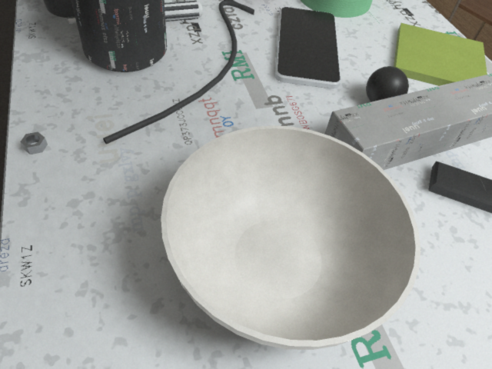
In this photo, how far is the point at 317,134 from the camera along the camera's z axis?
0.969 feet

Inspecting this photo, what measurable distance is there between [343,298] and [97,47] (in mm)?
309

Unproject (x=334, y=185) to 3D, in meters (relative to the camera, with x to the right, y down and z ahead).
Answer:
(0.066, 0.001, 0.306)

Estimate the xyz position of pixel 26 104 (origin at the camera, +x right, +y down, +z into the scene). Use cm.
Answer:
(-19.6, -7.1, 36.7)

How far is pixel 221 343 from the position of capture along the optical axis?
25.3 centimetres

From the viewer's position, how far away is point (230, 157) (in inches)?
11.70

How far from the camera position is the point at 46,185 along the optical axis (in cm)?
31.4

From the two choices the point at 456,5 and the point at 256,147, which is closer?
the point at 256,147

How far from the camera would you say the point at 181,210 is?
26.8 centimetres

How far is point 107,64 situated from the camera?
1.299 ft

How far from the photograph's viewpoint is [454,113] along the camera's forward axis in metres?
0.35

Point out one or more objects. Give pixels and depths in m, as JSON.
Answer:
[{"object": "tile", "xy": [437, 56], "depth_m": 0.465}, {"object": "nut", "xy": [33, 139], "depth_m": 0.337}]

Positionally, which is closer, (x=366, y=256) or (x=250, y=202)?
(x=366, y=256)

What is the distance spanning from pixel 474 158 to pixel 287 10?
276mm

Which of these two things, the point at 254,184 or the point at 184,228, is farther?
the point at 254,184

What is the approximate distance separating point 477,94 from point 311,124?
153mm

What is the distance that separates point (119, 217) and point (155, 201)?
0.095ft

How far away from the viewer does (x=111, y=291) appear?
26.7cm
